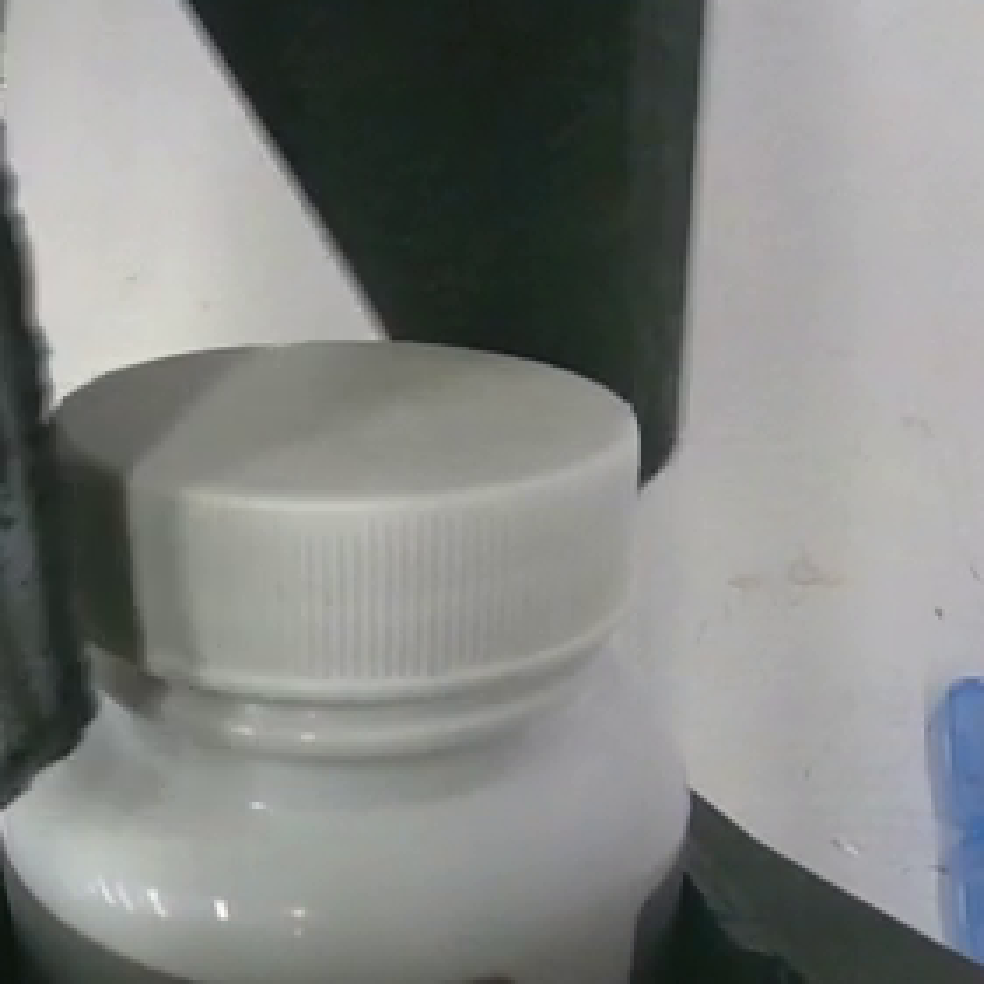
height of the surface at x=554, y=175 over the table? ~20.3cm.
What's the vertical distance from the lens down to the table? ~29.2cm.
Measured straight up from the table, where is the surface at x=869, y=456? ~0.0cm.
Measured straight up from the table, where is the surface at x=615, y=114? ~20.8cm.
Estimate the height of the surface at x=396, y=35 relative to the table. ~20.4cm.
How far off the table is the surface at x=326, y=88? ~19.8cm.
